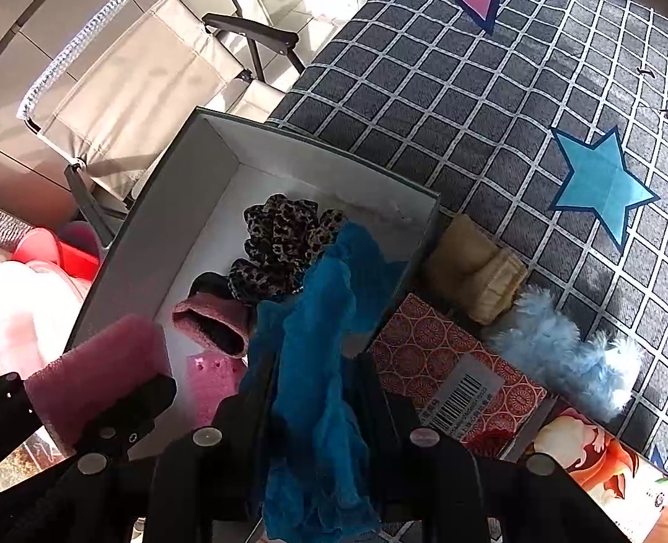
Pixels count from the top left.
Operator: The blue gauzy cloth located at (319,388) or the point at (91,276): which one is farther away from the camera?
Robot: The point at (91,276).
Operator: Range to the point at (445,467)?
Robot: Approximately 7 cm.
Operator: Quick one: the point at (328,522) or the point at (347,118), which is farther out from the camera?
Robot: The point at (347,118).
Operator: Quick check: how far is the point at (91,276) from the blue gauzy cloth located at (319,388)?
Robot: Approximately 108 cm.
